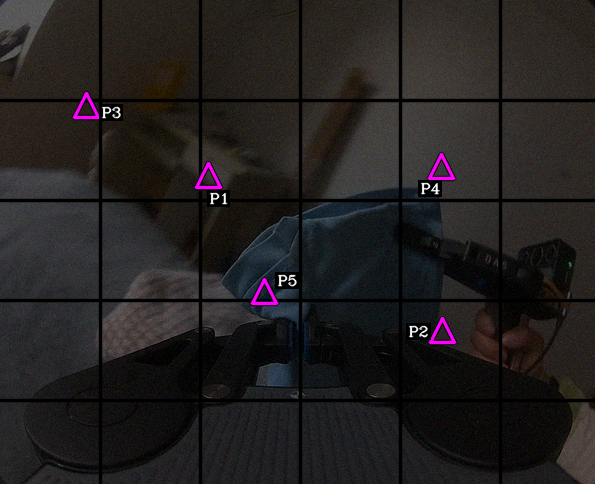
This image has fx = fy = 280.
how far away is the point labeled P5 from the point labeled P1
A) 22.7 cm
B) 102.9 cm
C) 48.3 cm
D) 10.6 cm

B

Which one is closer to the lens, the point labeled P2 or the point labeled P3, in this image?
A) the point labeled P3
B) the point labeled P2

A

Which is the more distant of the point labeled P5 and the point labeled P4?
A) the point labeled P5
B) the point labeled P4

B

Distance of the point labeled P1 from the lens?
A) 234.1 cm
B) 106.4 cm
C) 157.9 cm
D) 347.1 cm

B

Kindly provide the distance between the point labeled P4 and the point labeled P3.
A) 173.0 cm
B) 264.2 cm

A

